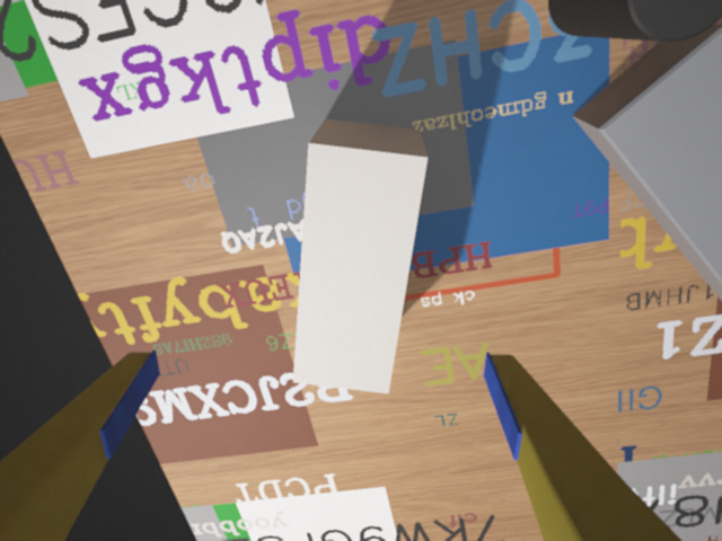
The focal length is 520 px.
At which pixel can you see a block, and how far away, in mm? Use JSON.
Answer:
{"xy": [357, 251], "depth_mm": 203}

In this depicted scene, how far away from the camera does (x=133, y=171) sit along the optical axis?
249 millimetres

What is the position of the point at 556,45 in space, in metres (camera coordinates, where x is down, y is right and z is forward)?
(-0.094, 0.082, 0.216)

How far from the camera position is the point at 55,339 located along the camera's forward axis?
1451 millimetres

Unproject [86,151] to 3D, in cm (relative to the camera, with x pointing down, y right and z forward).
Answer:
(-5.7, -13.1, 24.6)

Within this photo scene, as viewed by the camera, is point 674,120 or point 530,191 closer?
point 674,120

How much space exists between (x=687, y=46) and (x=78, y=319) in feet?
5.04

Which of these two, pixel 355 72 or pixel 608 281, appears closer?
pixel 355 72

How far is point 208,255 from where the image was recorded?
26.6 cm

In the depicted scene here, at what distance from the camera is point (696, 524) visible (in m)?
0.33

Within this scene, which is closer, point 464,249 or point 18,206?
point 464,249

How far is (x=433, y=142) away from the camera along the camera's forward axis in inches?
9.28

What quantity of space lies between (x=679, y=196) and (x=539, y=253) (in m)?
0.07

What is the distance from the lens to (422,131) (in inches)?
9.21

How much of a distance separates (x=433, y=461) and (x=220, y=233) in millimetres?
189

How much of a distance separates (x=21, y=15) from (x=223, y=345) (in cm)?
18.0

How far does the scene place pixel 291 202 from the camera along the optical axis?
0.25m

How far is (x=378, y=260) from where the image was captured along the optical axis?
0.20 m
